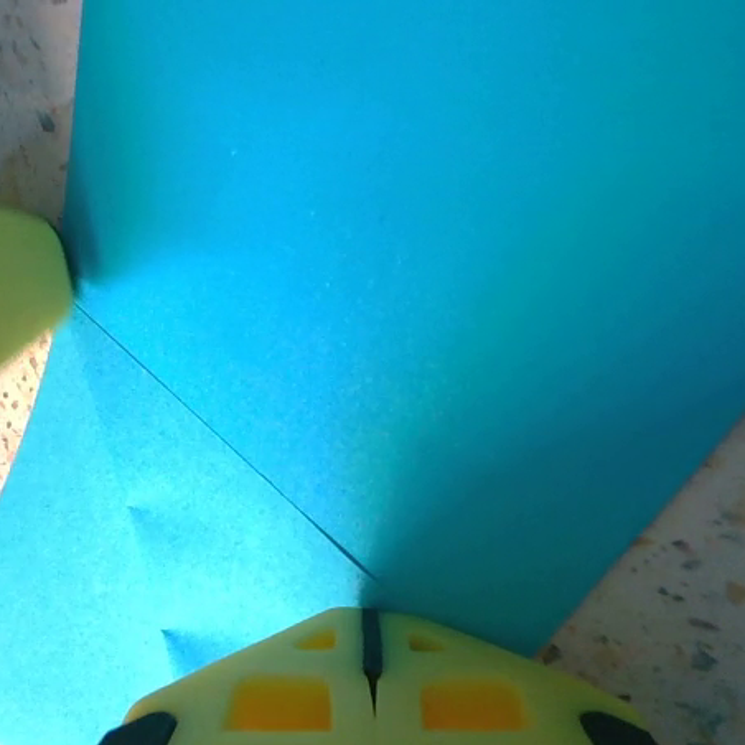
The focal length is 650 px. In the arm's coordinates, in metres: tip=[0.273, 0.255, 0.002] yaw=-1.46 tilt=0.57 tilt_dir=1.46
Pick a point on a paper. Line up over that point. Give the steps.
Paper: at (470, 262)
Spot straight below the gripper: (379, 640)
Gap right in the image ≈ 0.013 m
Gap up in the image ≈ 0.054 m
Image right, in the arm's axes = (cos(yaw), sin(yaw)) = (cos(-1.46), sin(-1.46)) = (0.111, -0.994)
Image up, in the arm's axes = (-sin(yaw), cos(yaw)) = (0.994, 0.111)
Move = gap right * image right + gap up * image up = 0.013 * (0.111, -0.994) + 0.054 * (0.994, 0.111) = (0.055, -0.007) m
Goal = tip + move = (0.273, 0.255) + (0.055, -0.007) = (0.328, 0.248) m
Length of the move = sqrt(0.055^2 + (-0.007)^2) = 0.055 m
Lined up before moving (within 0.02 m)? 0.055 >= 0.02, so no
